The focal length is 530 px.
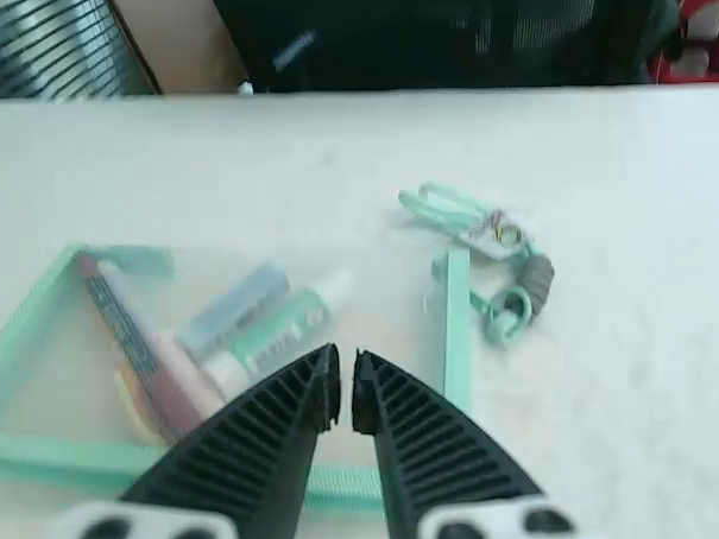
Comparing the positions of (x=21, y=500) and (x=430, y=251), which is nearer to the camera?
(x=21, y=500)

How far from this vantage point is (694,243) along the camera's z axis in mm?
293

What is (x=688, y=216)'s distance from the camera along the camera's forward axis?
1.022 ft

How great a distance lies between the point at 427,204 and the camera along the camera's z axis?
0.337 meters

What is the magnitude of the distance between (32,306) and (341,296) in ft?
0.559

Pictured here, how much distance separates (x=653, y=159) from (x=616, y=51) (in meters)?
0.235

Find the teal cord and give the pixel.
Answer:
[439, 203]

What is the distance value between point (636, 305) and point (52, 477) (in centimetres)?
27.8

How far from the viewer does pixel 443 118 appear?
43.9 centimetres

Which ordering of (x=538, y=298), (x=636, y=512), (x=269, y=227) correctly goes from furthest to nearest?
(x=269, y=227) > (x=538, y=298) > (x=636, y=512)

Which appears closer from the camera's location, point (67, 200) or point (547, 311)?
point (547, 311)

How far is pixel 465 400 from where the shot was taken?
0.228 metres

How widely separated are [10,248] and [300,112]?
9.72 inches

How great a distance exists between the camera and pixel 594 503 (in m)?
0.194

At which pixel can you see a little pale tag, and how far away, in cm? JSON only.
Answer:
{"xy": [500, 230], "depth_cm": 31.2}

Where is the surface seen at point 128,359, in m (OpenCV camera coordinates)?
(-0.113, 0.044, 0.265)

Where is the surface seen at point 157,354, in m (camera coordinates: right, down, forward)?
(-0.097, 0.041, 0.259)

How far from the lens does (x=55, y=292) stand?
314 mm

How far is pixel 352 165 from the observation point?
1.310ft
